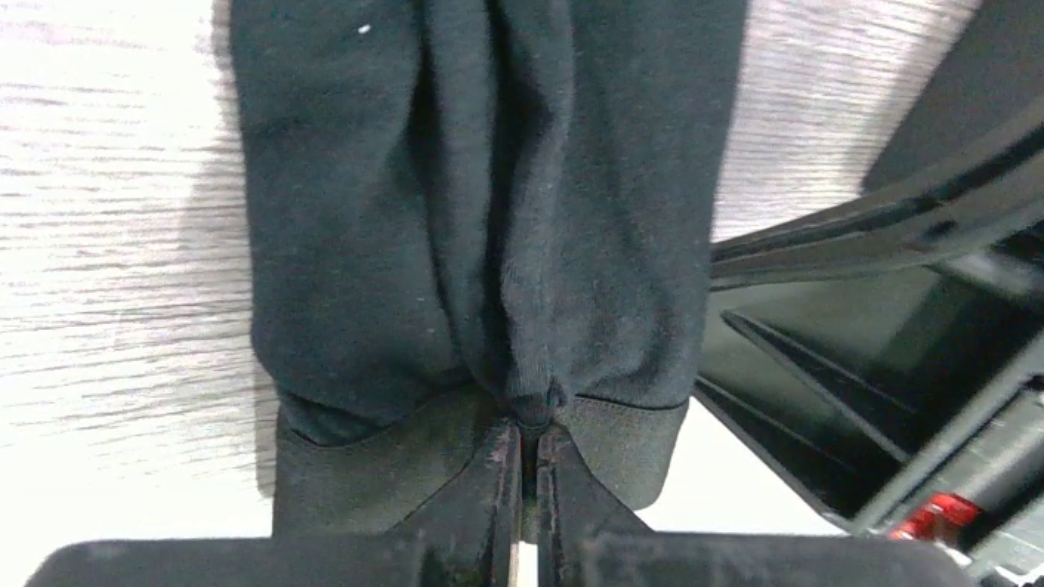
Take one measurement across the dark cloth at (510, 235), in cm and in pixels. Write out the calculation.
Physical size ≈ 9.5 cm
Edges: (252, 235), (709, 235)
Apparent size = 709 - 252 = 457 px
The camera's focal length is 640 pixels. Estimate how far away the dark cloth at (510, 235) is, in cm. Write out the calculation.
Distance = focal length × physical size / apparent size = 640 × 9.5 / 457 = 13.3 cm
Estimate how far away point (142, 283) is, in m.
0.113
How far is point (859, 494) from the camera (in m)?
0.141
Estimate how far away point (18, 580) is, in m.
0.124
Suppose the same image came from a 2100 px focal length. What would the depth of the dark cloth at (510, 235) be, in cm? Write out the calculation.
Distance = focal length × physical size / apparent size = 2100 × 9.5 / 457 = 43.7 cm
